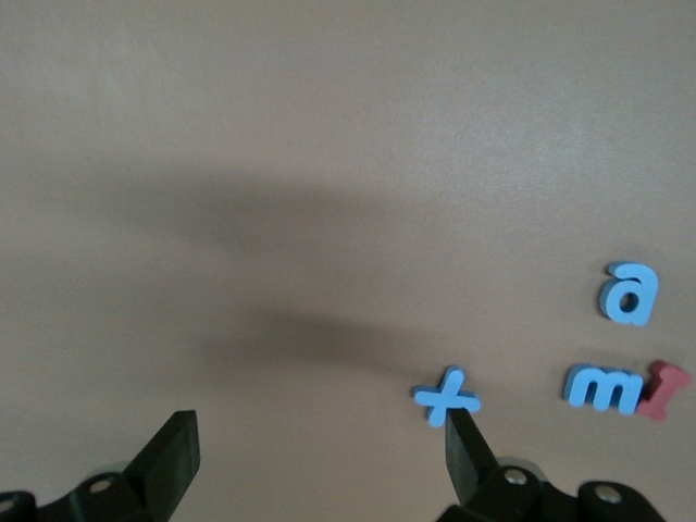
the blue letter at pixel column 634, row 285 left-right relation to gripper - Right
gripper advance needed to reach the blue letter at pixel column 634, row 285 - 0.057 m
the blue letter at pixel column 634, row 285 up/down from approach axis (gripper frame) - 0.041 m up
